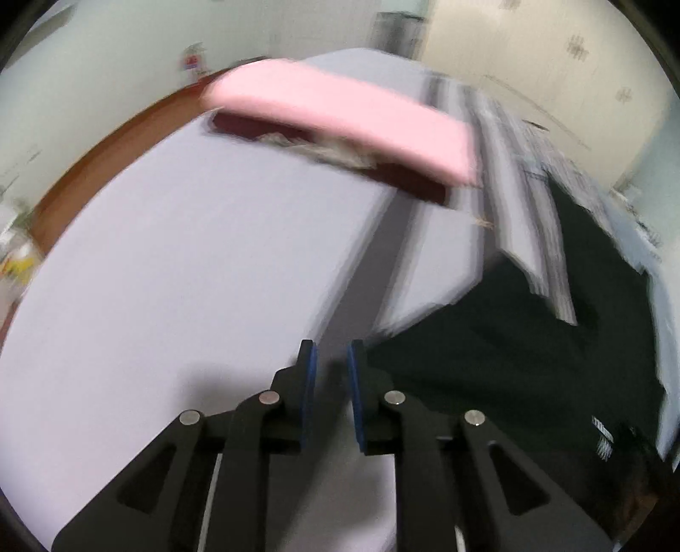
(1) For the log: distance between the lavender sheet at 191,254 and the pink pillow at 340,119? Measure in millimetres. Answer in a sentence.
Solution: The lavender sheet at 191,254 and the pink pillow at 340,119 sit about 169 millimetres from each other.
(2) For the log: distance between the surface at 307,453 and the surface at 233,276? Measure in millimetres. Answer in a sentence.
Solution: The surface at 307,453 and the surface at 233,276 sit about 114 millimetres from each other.
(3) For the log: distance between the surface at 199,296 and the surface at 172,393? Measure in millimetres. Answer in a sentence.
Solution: The surface at 199,296 and the surface at 172,393 sit about 63 millimetres from each other.
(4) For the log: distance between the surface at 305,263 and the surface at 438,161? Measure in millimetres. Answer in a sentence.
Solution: The surface at 305,263 and the surface at 438,161 sit about 149 millimetres from each other.
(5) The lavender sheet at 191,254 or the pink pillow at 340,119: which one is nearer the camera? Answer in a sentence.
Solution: Out of the lavender sheet at 191,254 and the pink pillow at 340,119, closest to the camera is the lavender sheet.
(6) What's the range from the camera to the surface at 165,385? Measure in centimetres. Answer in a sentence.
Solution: In camera coordinates, the surface at 165,385 has a depth of 11.5 centimetres.
